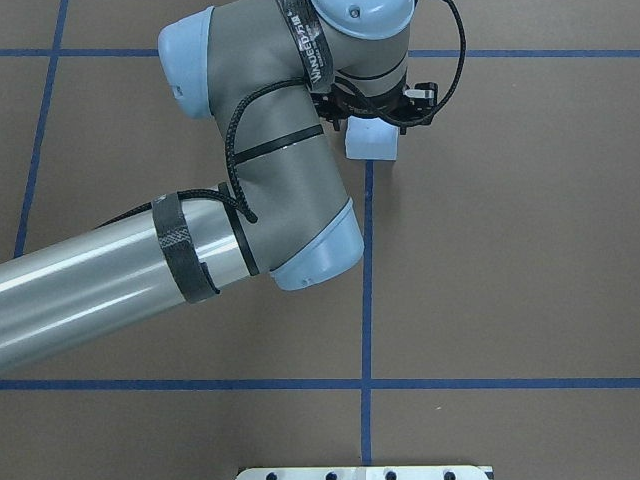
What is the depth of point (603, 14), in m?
0.925
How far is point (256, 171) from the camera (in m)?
0.514
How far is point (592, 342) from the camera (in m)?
0.778
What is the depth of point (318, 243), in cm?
51.1
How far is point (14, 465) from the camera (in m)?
0.724
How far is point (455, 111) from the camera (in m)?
0.873
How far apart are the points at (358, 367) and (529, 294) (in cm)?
20.9
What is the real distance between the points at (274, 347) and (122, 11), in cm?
47.9
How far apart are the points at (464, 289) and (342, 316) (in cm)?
14.1
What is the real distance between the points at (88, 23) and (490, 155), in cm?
54.4
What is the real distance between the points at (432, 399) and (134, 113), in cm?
49.0
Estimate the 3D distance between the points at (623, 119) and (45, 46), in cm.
73.8
